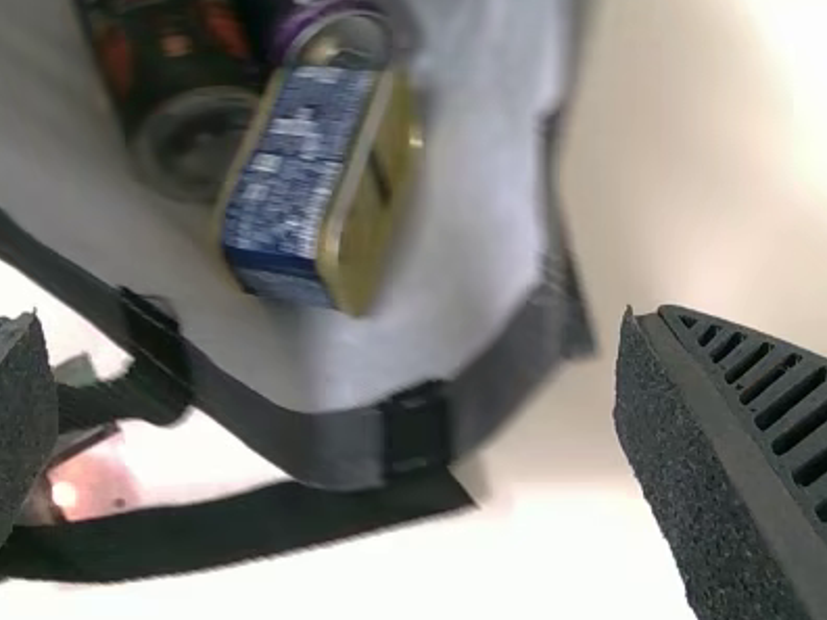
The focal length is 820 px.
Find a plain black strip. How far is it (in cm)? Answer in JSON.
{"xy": [274, 520], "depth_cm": 29.0}
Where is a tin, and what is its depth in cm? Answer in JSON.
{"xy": [331, 155], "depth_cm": 29.9}
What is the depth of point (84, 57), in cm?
33.9
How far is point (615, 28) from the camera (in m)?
0.387
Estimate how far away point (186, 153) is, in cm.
32.6
